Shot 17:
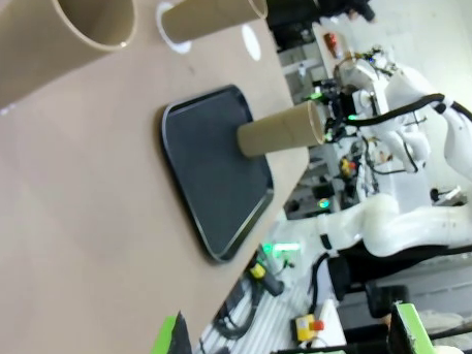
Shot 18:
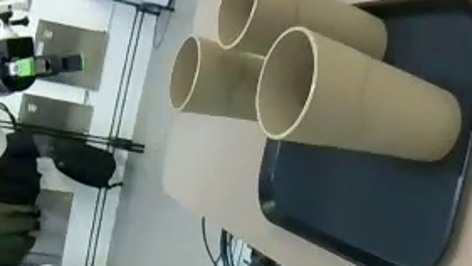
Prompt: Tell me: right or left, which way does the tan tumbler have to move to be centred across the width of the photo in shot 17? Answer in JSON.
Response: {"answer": "right"}

